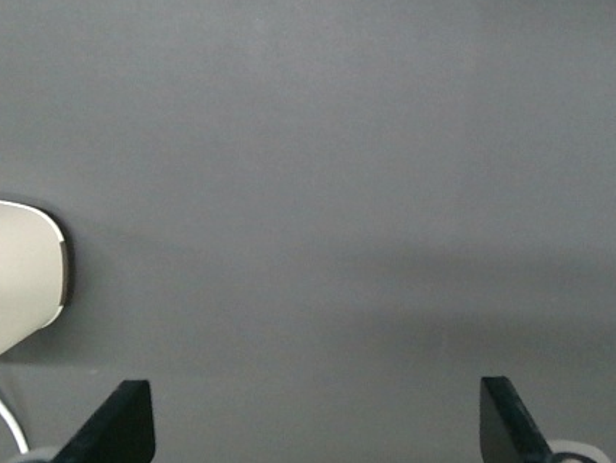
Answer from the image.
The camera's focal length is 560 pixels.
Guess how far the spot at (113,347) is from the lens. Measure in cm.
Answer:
approx. 63.3 centimeters
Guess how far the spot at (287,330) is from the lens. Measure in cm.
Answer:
approx. 60.8 centimeters
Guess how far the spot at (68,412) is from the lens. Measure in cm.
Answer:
approx. 65.6 centimeters
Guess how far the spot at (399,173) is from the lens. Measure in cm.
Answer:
approx. 56.0 centimeters
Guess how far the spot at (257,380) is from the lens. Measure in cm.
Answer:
approx. 62.5 centimeters
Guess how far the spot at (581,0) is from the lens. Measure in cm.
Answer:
approx. 50.5 centimeters
